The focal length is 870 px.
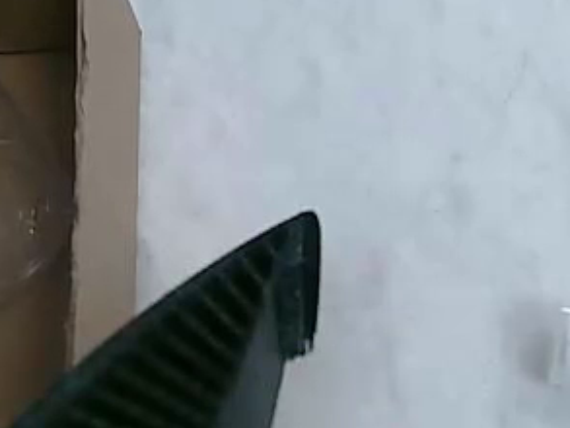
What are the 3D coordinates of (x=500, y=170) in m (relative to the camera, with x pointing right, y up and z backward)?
(0.052, 0.011, -0.209)

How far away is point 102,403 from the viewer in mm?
97

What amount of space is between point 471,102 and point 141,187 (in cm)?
8.5

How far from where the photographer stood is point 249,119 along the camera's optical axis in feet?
0.73

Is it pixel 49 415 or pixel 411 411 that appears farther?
pixel 411 411

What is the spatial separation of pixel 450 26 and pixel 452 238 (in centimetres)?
6.1

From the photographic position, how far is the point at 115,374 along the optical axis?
0.331 ft

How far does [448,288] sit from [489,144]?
0.128 ft

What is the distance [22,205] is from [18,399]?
0.149 feet

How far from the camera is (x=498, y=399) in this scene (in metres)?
0.19

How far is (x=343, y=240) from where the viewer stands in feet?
0.68

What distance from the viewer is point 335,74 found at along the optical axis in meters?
0.23

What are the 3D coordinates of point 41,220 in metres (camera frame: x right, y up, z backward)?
(-0.057, -0.001, -0.217)

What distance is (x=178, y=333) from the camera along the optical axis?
109 mm

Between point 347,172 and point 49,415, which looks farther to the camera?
point 347,172

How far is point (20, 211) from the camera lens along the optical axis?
218 mm

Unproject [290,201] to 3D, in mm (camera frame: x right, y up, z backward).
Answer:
(1, 3, -212)

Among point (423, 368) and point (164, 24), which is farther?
point (164, 24)

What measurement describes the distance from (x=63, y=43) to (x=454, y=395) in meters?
0.13

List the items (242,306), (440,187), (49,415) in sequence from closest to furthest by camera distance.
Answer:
1. (49,415)
2. (242,306)
3. (440,187)

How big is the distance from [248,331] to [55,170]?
0.405 ft

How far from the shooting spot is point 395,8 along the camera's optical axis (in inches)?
9.12

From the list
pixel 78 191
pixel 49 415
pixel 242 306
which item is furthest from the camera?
pixel 78 191
